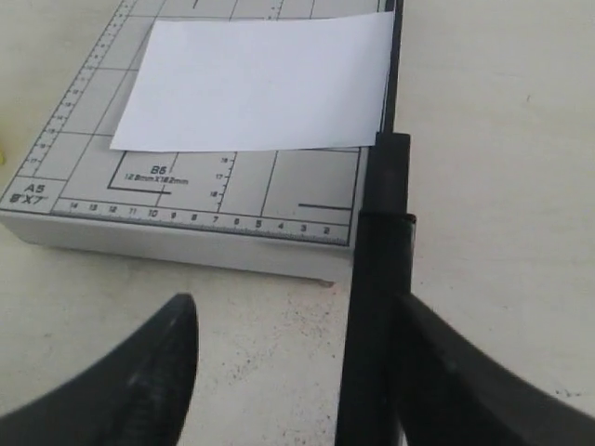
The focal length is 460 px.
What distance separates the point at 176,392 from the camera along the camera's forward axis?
99 millimetres

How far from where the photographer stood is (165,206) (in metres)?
0.210

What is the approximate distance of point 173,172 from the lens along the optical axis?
0.220 meters

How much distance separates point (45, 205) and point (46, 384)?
0.267ft

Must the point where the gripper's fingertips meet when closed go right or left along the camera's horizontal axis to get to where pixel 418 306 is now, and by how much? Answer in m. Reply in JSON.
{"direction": "right", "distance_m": 0.030}

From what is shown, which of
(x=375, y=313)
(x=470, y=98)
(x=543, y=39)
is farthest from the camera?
(x=543, y=39)

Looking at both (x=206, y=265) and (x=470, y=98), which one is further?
(x=470, y=98)

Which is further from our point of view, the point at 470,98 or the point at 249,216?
the point at 470,98

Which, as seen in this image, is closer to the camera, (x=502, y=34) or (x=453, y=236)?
(x=453, y=236)

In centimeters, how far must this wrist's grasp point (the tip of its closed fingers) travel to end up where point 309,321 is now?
9.3

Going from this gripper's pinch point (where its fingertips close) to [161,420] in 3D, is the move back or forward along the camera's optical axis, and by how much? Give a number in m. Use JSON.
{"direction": "back", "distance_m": 0.031}

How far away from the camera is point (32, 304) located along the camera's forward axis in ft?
0.766

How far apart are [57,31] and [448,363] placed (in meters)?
0.395

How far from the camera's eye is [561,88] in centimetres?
26.8

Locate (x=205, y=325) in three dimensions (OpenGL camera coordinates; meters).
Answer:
(-0.042, -0.057, -0.215)

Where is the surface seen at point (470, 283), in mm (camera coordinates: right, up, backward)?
(80, -37, -211)

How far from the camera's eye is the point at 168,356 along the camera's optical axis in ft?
0.301

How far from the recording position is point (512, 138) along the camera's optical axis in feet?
0.829

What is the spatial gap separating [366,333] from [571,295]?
0.123 meters

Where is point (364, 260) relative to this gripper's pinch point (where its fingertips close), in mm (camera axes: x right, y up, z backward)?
(22, 14, -24)

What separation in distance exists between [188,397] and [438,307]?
13.2cm

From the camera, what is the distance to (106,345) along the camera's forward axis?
216 mm

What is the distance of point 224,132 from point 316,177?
5.6 centimetres

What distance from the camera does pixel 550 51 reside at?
0.937 ft

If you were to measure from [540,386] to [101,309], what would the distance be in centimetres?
19.8

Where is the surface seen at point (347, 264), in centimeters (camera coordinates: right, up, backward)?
(2.2, -2.6, -19.6)

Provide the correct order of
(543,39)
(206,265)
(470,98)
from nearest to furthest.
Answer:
(206,265), (470,98), (543,39)
